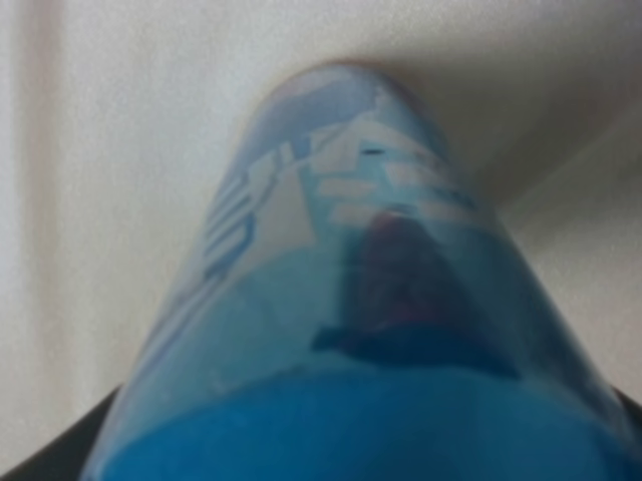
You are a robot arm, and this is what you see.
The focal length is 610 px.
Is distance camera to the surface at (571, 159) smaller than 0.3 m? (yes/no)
yes
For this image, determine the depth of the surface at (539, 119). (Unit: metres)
roughly 0.199 m
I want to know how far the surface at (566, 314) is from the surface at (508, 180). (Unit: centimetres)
roughly 6.1 cm
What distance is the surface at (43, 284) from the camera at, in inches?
roughly 8.8 in
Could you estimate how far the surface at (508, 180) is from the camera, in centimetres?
roughly 20.8 cm
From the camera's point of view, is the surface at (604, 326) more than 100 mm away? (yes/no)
yes
